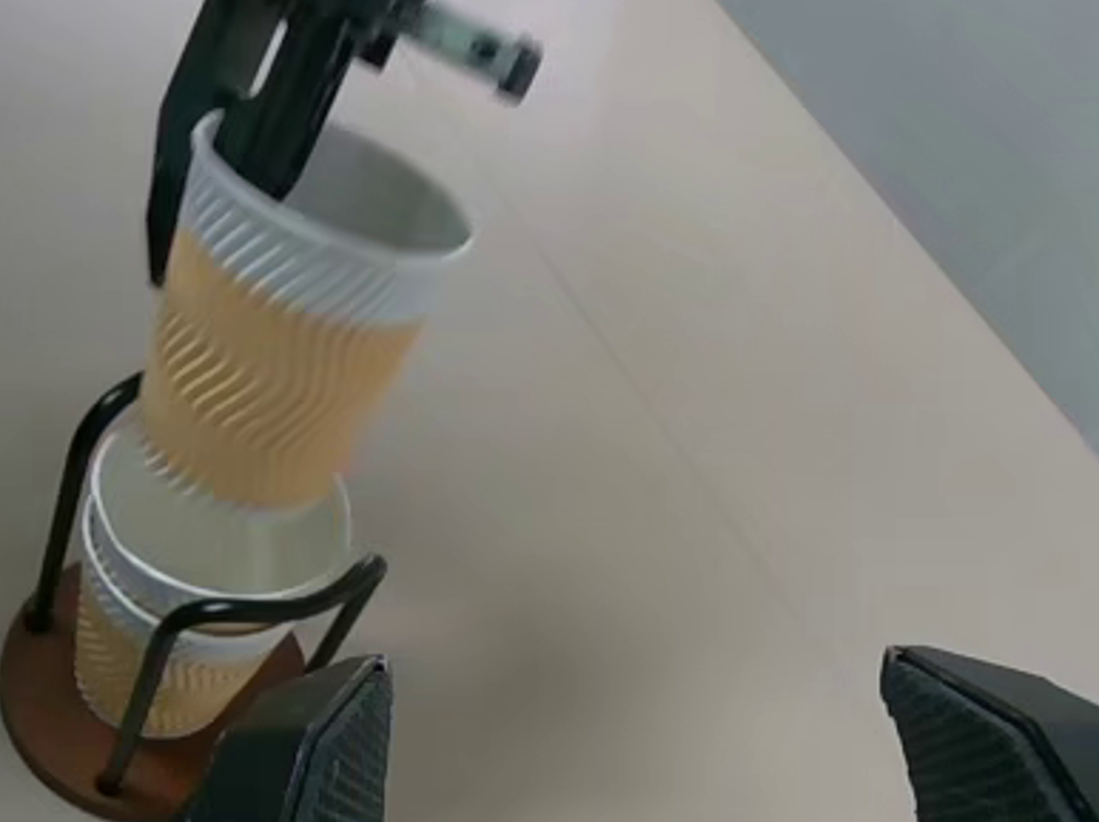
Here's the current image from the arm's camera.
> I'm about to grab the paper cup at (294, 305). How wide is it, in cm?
About 5.9cm across.
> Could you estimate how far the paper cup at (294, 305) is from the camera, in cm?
I'd estimate 25.0cm.
